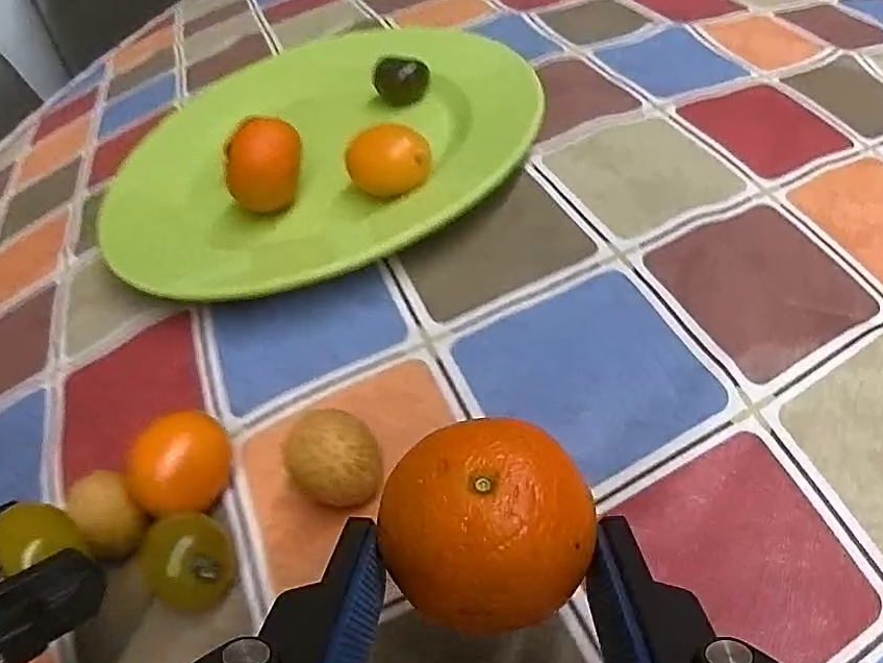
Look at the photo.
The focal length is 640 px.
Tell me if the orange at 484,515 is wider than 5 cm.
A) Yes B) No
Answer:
B
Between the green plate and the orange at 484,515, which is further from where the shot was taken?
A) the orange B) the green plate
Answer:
B
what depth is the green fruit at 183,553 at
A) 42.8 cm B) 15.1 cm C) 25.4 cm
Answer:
B
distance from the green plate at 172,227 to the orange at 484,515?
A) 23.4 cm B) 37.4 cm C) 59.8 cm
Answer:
A
